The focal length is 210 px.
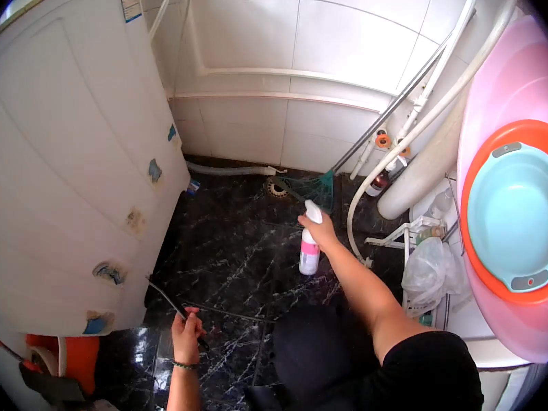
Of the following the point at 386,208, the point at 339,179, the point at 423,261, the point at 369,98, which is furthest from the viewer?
the point at 339,179

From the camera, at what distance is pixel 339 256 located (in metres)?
0.472

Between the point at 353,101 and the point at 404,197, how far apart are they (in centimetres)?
35.7

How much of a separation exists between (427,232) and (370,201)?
0.291 metres

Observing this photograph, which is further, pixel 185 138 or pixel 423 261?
pixel 185 138

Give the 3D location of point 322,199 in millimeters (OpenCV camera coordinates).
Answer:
(181, -23, 781)

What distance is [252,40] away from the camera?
0.412 metres

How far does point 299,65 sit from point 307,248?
0.489m

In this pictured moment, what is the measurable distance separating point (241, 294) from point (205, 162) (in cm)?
55.7

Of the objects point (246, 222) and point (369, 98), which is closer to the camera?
point (369, 98)

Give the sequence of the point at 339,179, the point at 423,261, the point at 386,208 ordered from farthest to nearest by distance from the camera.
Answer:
the point at 339,179, the point at 386,208, the point at 423,261

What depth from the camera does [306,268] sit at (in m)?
0.579

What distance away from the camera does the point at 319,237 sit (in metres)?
0.508

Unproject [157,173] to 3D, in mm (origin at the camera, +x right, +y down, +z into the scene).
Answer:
(-329, -91, 529)

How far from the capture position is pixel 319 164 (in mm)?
820

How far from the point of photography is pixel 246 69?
481mm

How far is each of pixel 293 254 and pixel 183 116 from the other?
0.634 meters

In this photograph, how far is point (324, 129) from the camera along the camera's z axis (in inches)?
26.28

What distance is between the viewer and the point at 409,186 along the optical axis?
0.574m

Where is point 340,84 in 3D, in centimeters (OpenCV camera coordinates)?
(18.8, -33.3, 49.5)

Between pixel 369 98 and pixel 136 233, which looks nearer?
pixel 136 233

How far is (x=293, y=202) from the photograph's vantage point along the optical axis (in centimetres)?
81.9

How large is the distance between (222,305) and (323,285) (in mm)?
342
